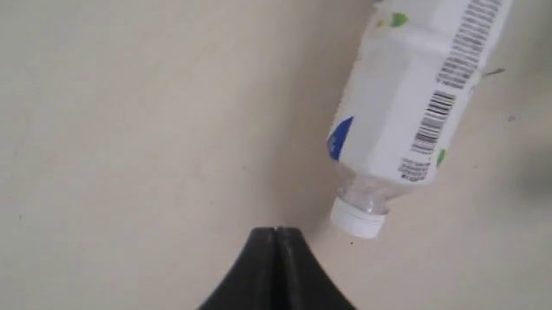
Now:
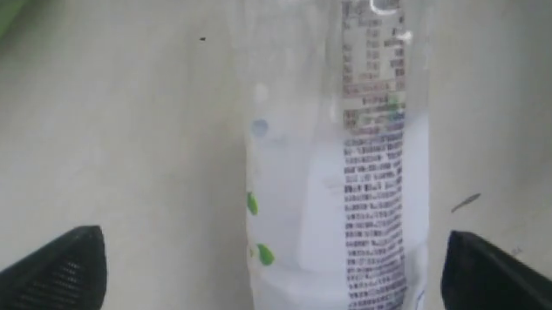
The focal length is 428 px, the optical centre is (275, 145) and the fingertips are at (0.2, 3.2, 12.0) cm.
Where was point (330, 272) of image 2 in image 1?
[446, 33]
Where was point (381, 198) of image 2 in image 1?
out of view
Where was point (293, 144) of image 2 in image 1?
out of view
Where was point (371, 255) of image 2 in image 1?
[474, 30]
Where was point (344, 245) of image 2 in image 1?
[462, 18]
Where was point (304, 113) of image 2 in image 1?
out of view
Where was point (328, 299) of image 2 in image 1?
[436, 51]
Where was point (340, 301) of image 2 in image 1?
[443, 54]
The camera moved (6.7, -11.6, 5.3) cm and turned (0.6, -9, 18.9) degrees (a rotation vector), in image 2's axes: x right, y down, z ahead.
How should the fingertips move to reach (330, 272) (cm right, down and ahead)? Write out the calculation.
In image 1: (446, 33)
Lens distortion: small
Corrected for the turn = (446, 33) rotated by (-0.6, 9, -18.9) degrees = (478, -34)
Disparity in y = -34 - 272 = -306 px
Pixels from centre = -34 - 145 = -179 px
Depth = (focal length * move down - pixels from centre * move ahead) / disparity = (428 * (-11.6) - (-179) * 5.3) / (-306) = (-4964.8 - (-948.7)) / (-306) = -4016.1 / (-306) = 13.1 cm
Right of the camera = (x - centre x) * depth / focal length = (330 - 275) * 13.1 / 428 = 1.7 cm
Down from the camera = (y - centre y) * depth / focal length = (272 - 145) * 13.1 / 428 = 3.9 cm
Offset = (right, down, depth) - fingertips = (1.7, 3.9, 13.1) - (0.2, 3.2, 12.0) = (1.5, 0.7, 1.1) cm
Between the fingers? maybe
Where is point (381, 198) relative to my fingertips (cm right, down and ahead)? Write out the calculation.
In image 1: out of view, so can't triangulate
Estimated depth ≈ 11.8 cm
Right of the camera = (x - centre x) * depth / focal length = (381 - 275) * 11.8 / 428 = 2.9 cm
Down from the camera = (y - centre y) * depth / focal length = (198 - 145) * 11.8 / 428 = 1.5 cm
Offset = (right, down, depth) - fingertips = (2.9, 1.5, 11.8) - (0.2, 3.2, 12.0) = (2.7, -1.7, -0.2) cm
Between the fingers? maybe
